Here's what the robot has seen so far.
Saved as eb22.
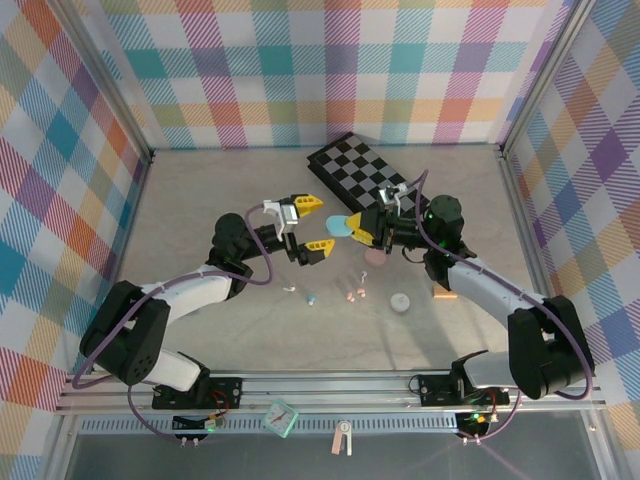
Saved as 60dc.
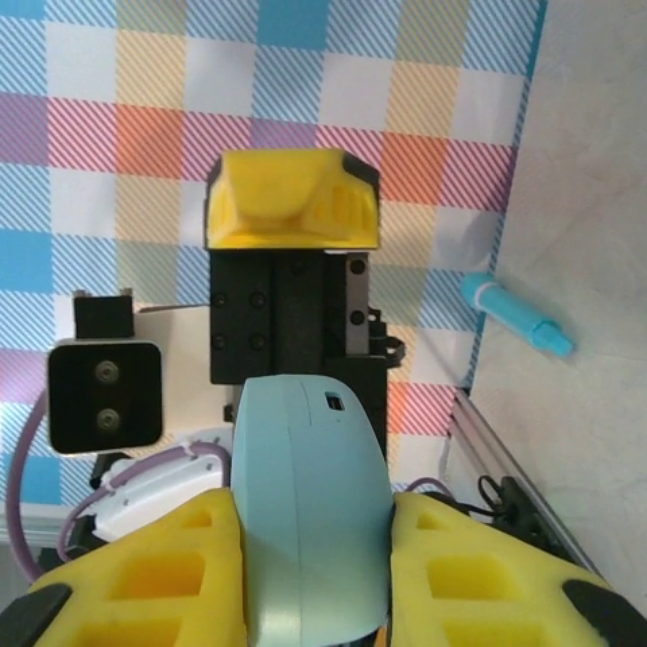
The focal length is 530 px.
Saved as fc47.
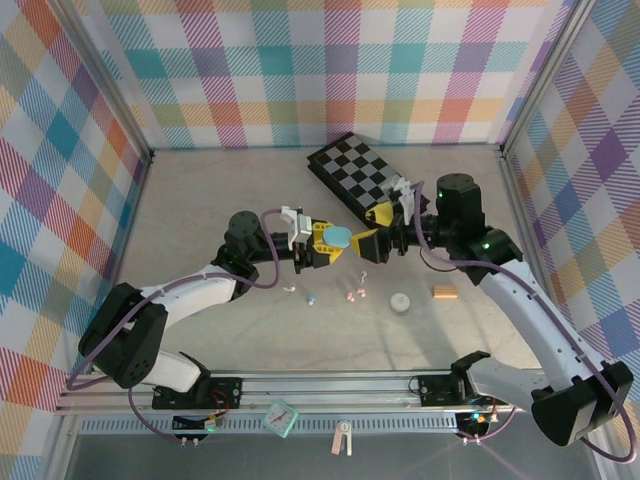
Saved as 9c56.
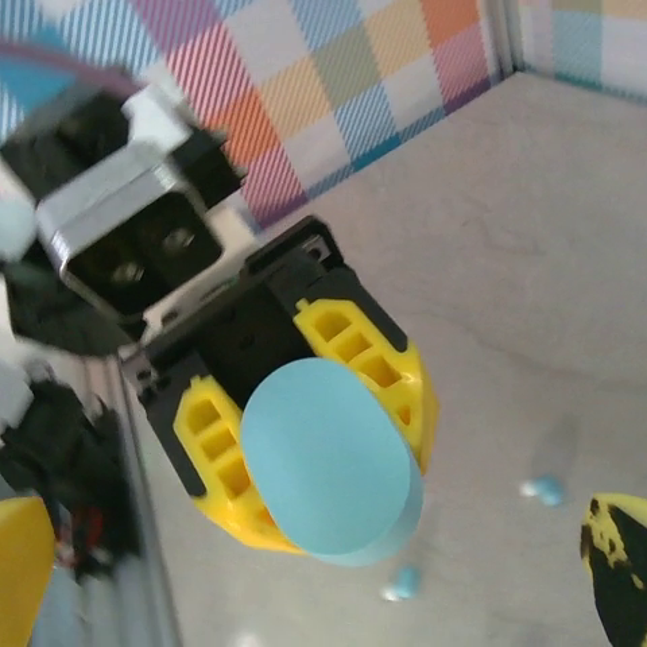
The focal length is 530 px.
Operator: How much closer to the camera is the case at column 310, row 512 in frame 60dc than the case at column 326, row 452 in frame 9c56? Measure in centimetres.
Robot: 6 cm
